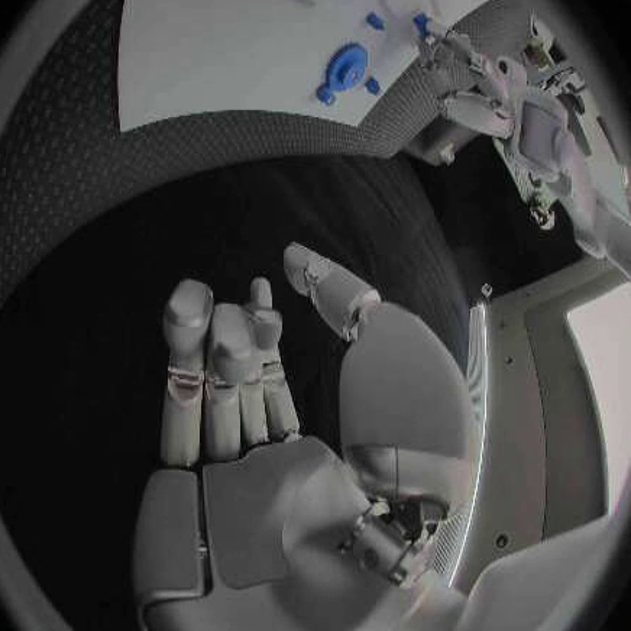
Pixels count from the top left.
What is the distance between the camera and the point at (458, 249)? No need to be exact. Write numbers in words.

ninety-eight inches

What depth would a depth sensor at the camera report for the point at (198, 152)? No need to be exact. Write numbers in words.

seven inches

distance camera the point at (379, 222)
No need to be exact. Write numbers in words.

fifty-three inches

